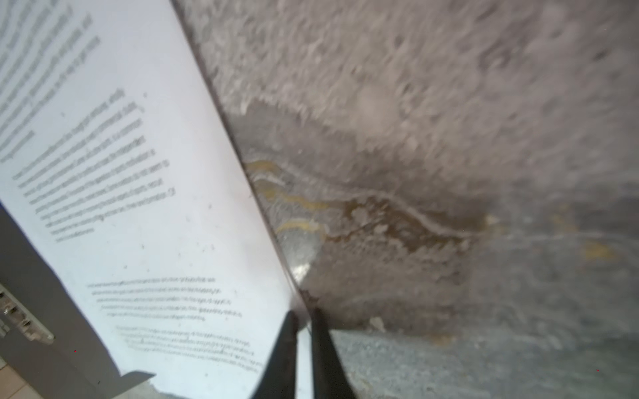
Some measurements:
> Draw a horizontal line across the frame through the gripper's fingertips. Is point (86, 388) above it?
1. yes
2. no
2.
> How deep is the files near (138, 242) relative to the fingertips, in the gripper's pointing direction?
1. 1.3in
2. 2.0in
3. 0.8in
1.
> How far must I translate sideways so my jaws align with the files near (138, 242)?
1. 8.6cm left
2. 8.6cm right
1.
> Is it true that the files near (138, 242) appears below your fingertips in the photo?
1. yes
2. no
2.
